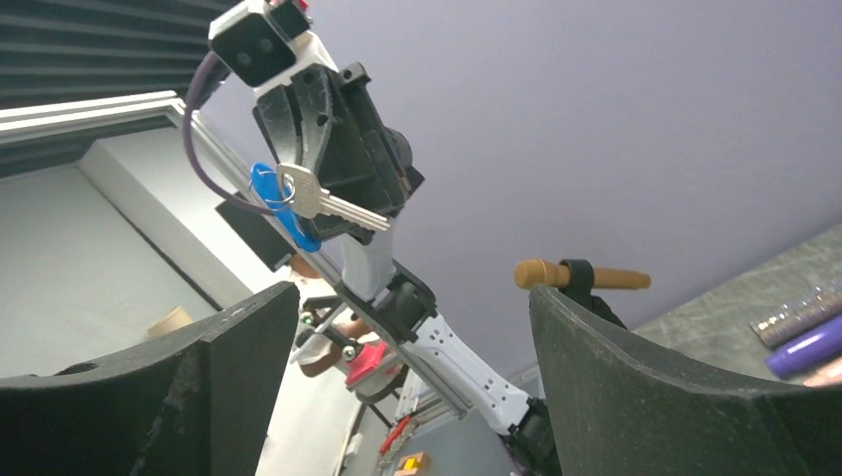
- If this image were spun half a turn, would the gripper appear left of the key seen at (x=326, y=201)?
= yes
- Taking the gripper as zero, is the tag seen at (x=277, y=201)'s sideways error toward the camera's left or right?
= left
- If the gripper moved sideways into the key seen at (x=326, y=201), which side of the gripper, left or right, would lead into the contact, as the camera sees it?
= left
